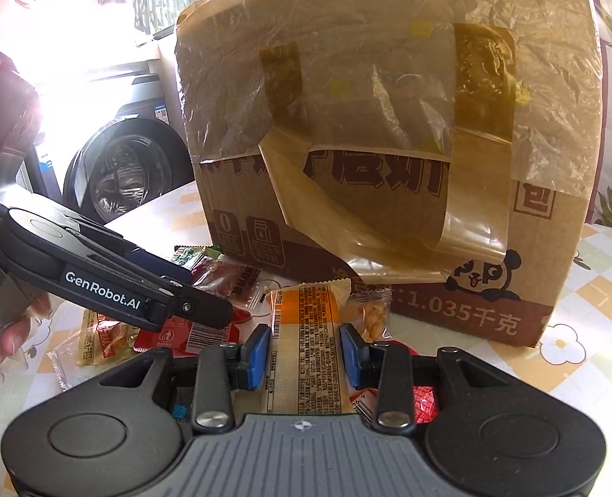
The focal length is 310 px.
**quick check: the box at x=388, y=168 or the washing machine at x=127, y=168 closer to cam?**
The box

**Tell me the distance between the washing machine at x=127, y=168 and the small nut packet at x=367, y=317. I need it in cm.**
117.0 cm

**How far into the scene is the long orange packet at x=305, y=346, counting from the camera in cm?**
12.9 cm

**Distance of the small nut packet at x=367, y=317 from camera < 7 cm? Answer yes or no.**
No

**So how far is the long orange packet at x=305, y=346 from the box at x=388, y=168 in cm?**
9.8 cm

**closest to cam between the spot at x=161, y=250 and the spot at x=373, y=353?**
The spot at x=373, y=353

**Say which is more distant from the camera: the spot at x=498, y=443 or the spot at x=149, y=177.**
The spot at x=149, y=177

